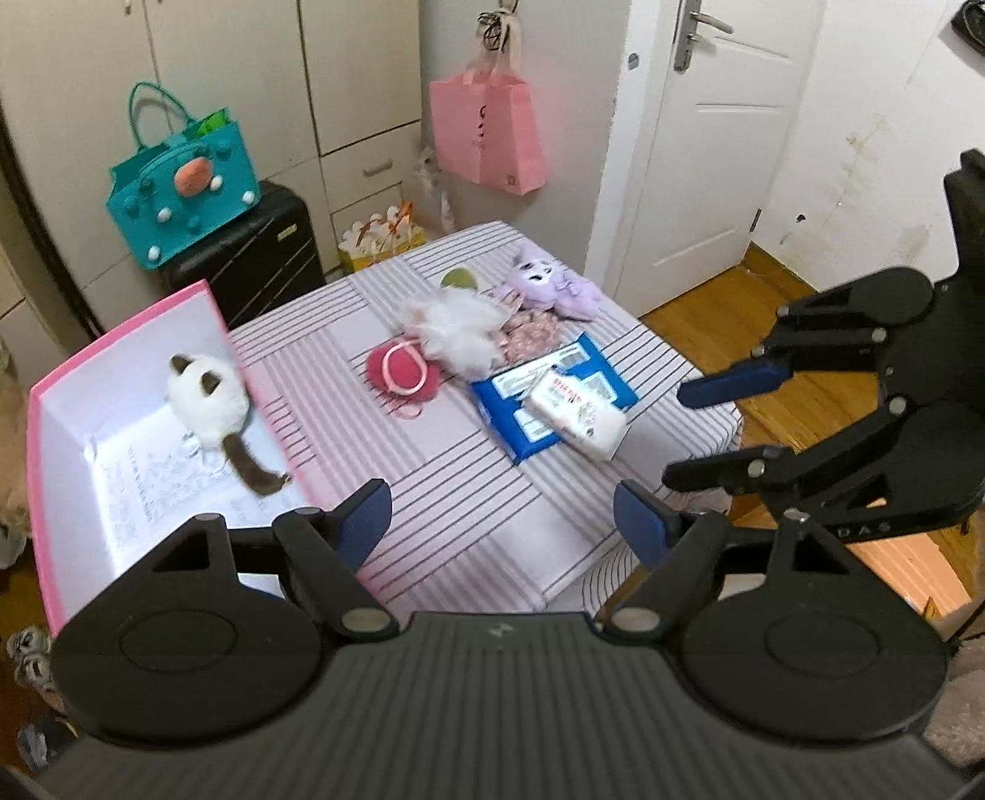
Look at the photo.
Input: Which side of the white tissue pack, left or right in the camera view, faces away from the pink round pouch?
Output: Right
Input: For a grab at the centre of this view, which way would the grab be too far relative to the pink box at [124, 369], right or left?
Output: Right
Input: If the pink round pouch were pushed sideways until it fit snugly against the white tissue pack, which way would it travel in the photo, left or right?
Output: Right
